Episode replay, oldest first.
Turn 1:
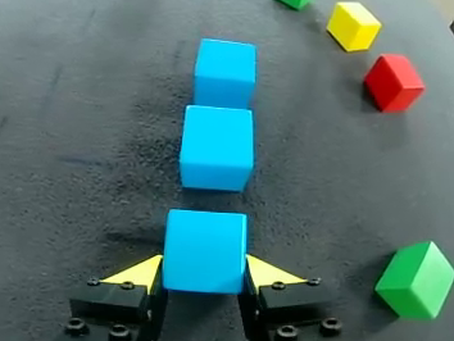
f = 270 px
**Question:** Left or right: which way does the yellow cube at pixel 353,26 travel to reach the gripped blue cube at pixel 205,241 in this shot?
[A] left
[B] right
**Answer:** [A] left

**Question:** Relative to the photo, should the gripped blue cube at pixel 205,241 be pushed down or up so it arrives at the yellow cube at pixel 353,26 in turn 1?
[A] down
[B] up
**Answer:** [B] up

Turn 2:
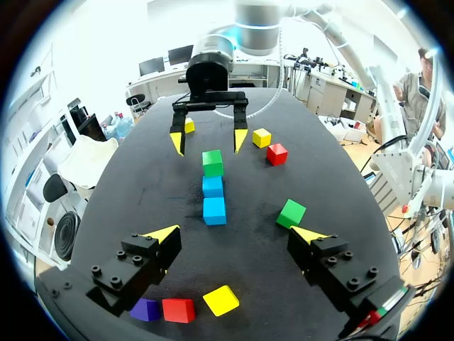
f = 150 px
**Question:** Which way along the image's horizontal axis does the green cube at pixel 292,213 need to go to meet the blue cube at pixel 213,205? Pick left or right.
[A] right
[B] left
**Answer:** [B] left

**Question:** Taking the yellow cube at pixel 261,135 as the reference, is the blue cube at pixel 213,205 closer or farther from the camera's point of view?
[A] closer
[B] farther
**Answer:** [A] closer

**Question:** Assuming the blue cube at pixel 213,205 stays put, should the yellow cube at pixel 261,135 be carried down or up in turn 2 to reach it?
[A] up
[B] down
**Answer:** [B] down

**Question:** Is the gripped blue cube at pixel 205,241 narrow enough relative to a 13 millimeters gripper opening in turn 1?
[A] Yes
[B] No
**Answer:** [B] No

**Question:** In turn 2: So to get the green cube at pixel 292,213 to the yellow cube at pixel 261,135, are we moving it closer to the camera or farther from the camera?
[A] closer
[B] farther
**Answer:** [B] farther

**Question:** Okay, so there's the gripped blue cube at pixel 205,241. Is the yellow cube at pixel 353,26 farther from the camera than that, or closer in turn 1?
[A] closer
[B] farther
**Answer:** [B] farther

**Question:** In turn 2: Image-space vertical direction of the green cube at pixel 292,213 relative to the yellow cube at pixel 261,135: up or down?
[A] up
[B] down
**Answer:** [B] down

